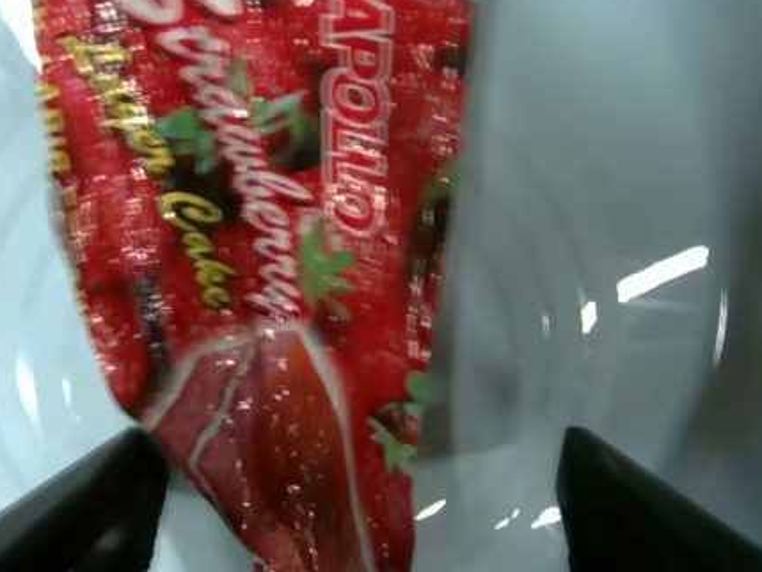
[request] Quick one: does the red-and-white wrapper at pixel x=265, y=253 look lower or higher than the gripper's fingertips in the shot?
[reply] The red-and-white wrapper at pixel x=265, y=253 is higher in the shot.
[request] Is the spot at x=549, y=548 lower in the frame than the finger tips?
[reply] Yes.
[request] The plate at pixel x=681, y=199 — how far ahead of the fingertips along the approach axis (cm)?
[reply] About 1.9 centimeters, forward only.
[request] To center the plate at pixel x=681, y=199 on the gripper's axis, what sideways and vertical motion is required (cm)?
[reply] Go 5.4 centimeters right and 3.9 centimeters up.
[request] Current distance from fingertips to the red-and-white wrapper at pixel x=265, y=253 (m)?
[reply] approx 0.041 meters
